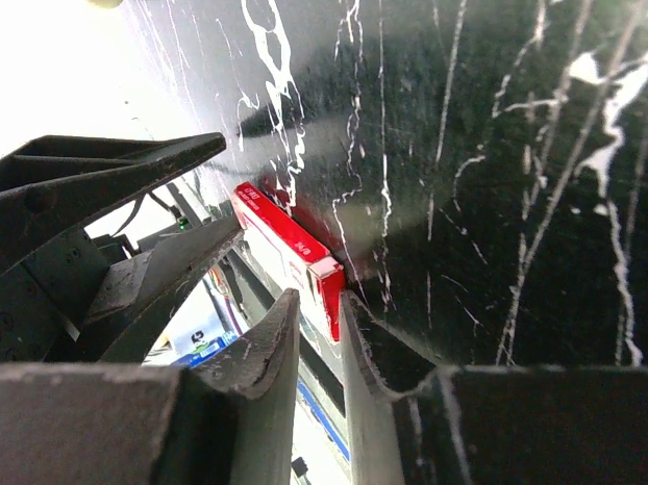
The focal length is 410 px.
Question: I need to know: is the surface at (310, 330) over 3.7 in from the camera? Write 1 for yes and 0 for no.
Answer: 1

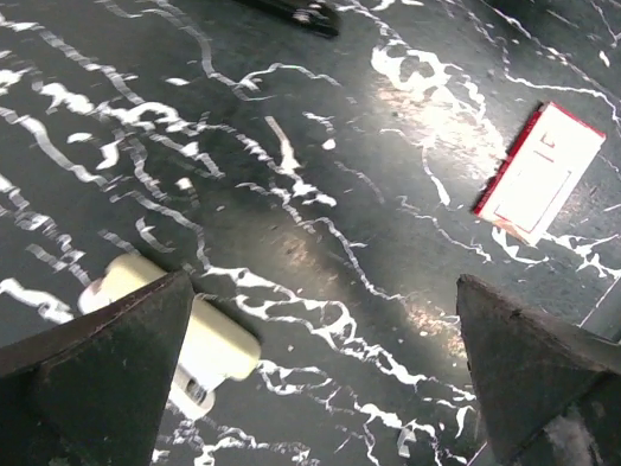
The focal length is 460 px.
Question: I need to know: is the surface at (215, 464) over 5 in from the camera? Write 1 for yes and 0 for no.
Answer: 1

